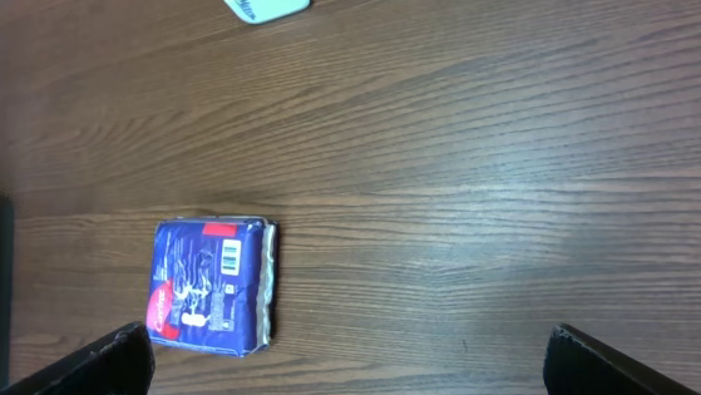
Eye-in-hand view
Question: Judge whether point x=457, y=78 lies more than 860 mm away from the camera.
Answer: No.

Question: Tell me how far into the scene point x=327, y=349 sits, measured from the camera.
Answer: 405 mm, roughly.

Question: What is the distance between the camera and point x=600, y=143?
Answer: Estimated at 343 mm.

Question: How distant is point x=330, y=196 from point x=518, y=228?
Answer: ~183 mm

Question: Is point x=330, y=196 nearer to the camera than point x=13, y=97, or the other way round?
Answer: point x=330, y=196

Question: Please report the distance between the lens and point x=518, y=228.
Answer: Close to 357 mm.

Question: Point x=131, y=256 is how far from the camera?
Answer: The depth is 510 mm.

